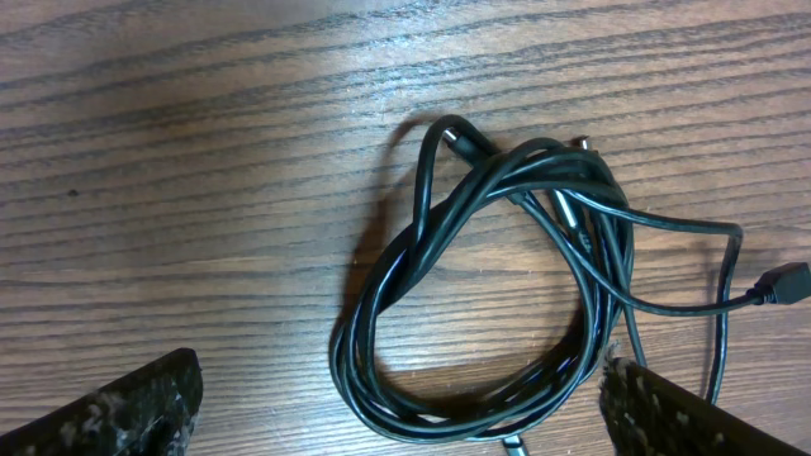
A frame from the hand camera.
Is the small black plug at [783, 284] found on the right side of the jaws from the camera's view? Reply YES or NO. YES.
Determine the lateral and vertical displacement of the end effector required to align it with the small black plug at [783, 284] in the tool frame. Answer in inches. 7.0 right; 1.4 down
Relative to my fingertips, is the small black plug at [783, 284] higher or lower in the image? Higher.
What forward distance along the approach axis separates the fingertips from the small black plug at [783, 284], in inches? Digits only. 3.5
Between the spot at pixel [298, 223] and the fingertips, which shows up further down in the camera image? The fingertips.
